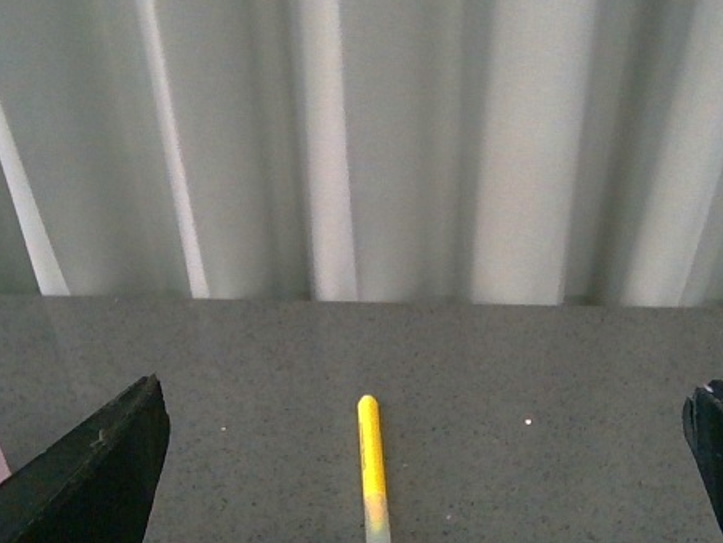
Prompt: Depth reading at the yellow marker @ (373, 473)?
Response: 0.45 m from the camera.

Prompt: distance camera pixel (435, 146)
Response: Roughly 0.60 m.

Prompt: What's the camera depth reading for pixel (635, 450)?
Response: It's roughly 0.47 m from the lens.

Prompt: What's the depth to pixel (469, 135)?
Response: About 0.59 m.

